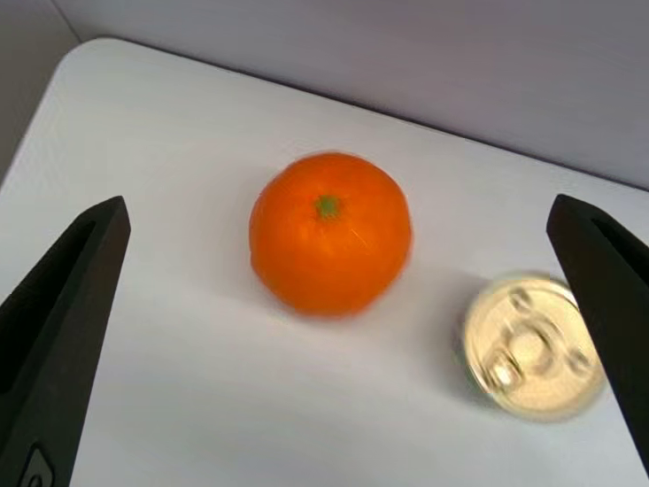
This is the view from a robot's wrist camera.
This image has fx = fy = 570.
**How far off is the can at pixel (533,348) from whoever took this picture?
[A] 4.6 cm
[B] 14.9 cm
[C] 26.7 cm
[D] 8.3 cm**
C

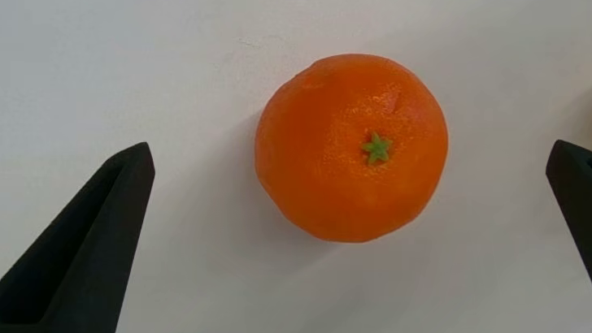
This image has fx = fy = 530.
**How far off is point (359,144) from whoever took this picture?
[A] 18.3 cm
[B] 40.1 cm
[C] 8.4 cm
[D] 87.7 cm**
A

